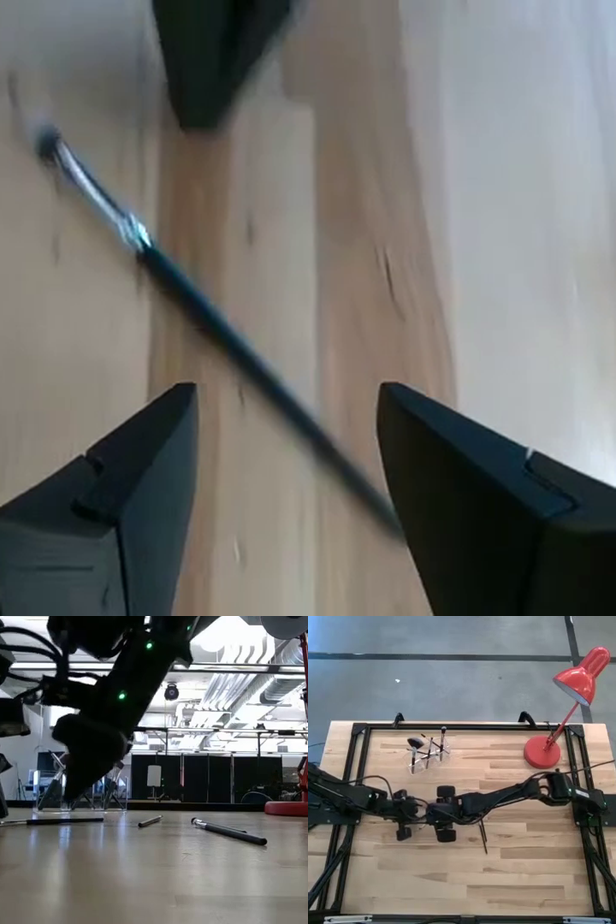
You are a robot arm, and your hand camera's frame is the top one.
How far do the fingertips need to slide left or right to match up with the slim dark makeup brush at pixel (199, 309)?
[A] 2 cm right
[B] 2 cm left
B
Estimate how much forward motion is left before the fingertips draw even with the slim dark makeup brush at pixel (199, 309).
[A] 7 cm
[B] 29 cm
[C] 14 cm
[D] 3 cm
D
